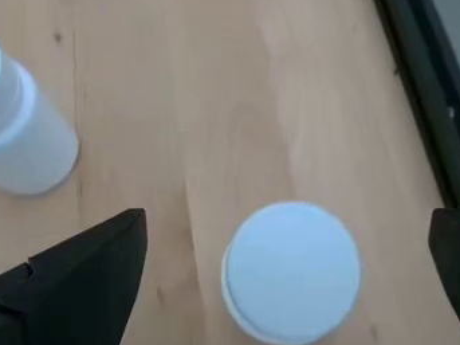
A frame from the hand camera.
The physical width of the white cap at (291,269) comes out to 0.039 meters.
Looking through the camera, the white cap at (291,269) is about 0.127 meters away.
